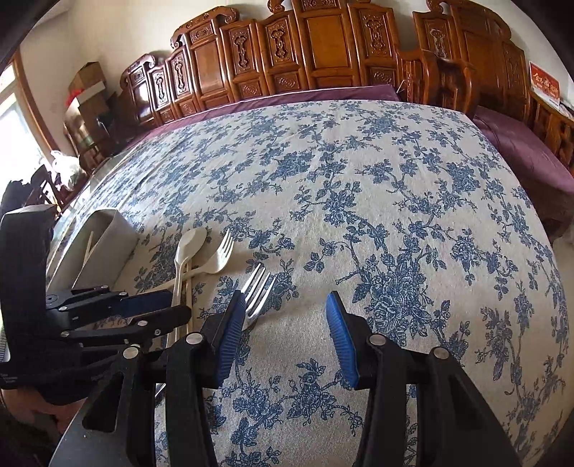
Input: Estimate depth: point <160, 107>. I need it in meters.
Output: 1.209
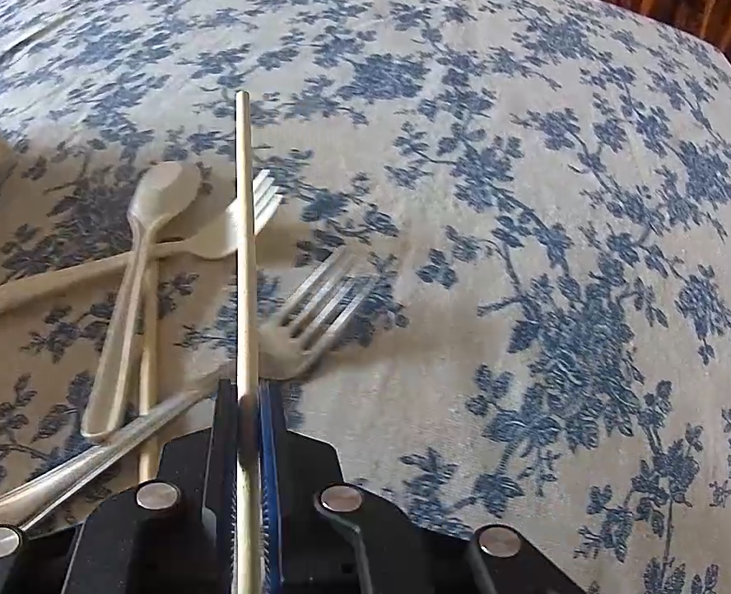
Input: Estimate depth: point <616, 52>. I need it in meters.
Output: 0.371
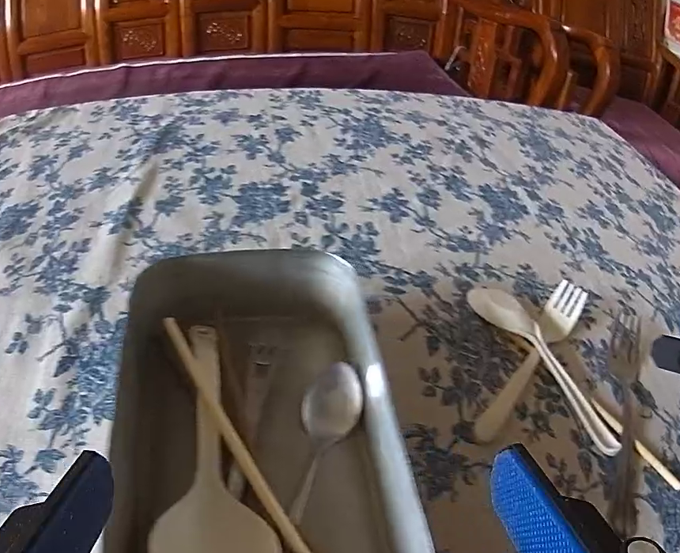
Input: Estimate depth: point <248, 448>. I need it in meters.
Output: 0.234
